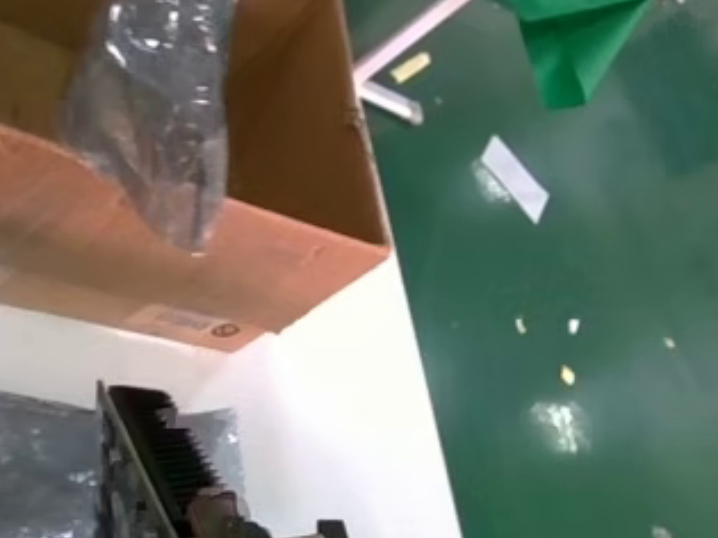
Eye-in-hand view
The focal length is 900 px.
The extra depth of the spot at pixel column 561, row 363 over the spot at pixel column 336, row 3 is 178 cm.
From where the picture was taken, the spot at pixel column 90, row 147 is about 36 cm away.
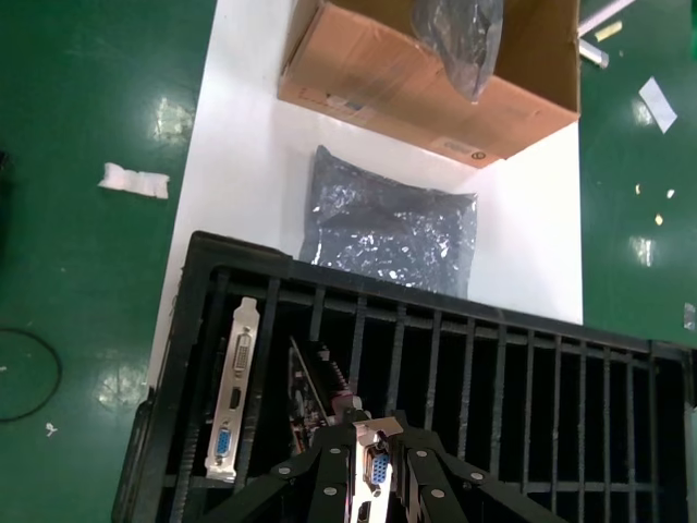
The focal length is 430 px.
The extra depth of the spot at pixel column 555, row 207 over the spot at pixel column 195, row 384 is 36 cm.
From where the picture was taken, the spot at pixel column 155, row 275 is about 102 cm away.
